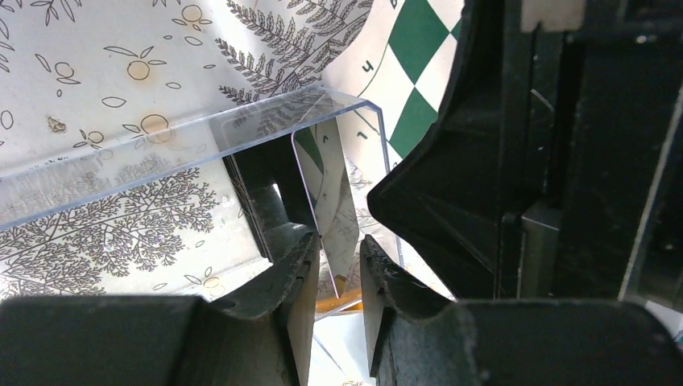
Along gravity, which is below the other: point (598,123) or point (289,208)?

point (289,208)

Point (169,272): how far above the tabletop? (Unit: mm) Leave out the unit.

0

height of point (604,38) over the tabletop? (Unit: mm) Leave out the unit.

149

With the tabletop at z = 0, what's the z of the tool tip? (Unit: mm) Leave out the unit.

61

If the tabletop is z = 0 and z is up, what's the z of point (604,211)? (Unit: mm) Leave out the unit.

152

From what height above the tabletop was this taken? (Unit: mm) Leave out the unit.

180

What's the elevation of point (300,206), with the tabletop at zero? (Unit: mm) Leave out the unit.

17

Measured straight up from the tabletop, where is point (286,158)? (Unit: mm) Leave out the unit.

19

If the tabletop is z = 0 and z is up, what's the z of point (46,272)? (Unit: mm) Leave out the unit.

0

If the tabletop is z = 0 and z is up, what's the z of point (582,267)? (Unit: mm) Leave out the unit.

150

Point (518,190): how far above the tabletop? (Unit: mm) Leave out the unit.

133

